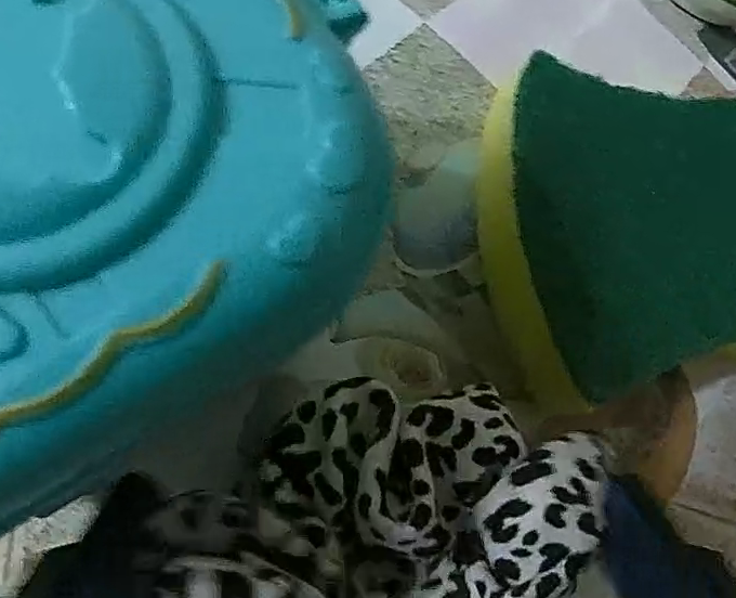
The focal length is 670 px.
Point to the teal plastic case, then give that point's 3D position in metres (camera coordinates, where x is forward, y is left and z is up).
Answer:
(0, 257), at (0.049, 0.031, 0.004)

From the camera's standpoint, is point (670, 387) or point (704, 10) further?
point (704, 10)

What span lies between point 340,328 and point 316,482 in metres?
0.039

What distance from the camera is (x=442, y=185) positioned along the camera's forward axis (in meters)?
0.153

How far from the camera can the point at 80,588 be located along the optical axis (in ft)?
0.262

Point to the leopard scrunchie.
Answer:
(379, 560)

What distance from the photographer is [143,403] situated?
5.4 centimetres

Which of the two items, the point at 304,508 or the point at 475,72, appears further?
the point at 475,72

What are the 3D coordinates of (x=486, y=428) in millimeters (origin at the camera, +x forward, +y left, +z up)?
(118, -22, -24)

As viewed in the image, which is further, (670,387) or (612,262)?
(670,387)

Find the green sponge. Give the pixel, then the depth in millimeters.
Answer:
(682, 235), 129 millimeters

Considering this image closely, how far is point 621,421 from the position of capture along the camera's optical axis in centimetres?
14.8

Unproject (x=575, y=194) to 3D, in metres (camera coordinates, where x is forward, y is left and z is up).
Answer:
(0.126, -0.041, 0.021)

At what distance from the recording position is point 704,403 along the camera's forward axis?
0.501ft

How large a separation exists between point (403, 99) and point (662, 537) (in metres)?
0.115

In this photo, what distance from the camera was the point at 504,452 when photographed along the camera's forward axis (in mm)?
116

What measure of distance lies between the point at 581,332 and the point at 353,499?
0.172ft

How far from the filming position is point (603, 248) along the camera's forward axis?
4.92 inches

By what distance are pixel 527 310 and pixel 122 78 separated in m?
0.093

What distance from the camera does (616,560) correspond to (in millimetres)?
99
